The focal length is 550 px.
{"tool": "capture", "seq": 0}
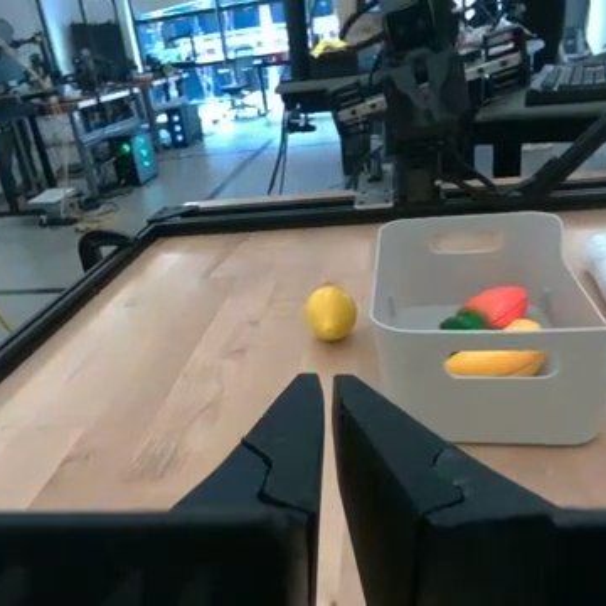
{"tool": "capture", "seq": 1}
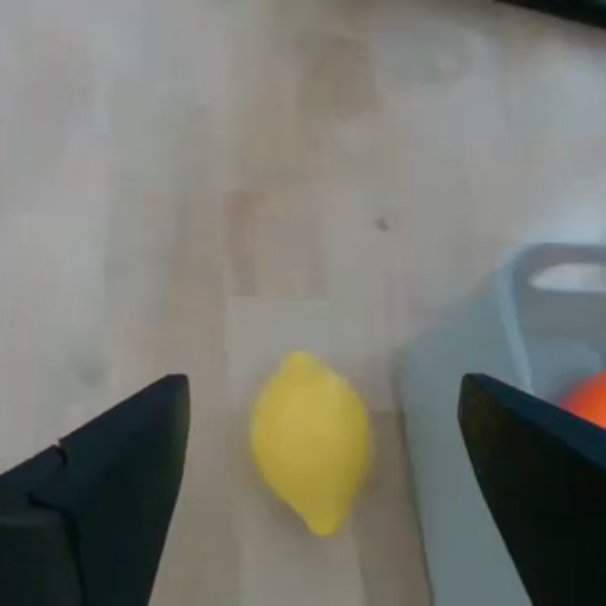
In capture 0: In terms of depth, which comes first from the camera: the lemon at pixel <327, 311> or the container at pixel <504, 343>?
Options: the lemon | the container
the container
